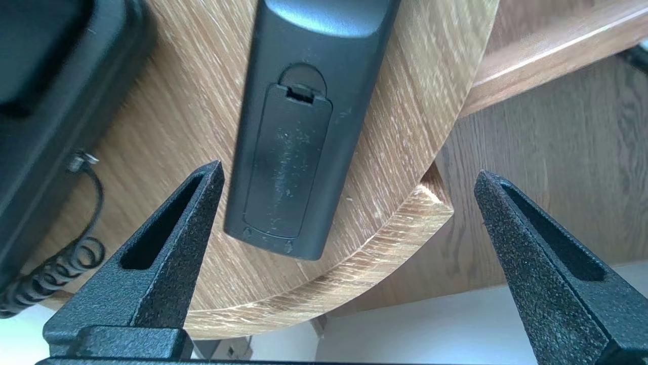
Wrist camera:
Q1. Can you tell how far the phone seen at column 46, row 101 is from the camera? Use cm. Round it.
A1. about 12 centimeters

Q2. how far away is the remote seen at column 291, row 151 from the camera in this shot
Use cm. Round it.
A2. about 13 centimeters

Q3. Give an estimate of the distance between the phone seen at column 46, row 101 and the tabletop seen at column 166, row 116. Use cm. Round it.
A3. about 5 centimeters

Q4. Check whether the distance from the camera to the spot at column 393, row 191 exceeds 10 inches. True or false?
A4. false

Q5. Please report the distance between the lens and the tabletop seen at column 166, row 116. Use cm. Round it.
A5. about 16 centimeters

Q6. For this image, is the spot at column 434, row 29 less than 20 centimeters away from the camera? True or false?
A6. true

